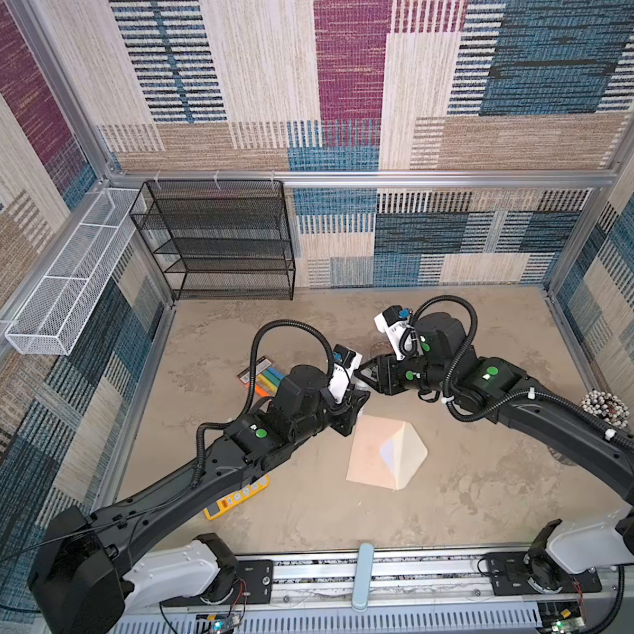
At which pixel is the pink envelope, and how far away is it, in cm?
(386, 453), 91.0 cm
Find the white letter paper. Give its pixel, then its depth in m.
(391, 450), 0.915 m
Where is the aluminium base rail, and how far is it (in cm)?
(455, 589), 74.4 cm
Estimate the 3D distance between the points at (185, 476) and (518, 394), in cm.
43.0
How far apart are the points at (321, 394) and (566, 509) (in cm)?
61.2
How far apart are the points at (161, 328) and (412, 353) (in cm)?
85.8
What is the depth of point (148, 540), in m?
0.447
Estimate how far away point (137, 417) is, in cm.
99.8
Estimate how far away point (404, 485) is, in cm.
85.4
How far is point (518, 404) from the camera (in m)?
0.516
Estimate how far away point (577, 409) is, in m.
0.488
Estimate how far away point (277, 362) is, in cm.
106.2
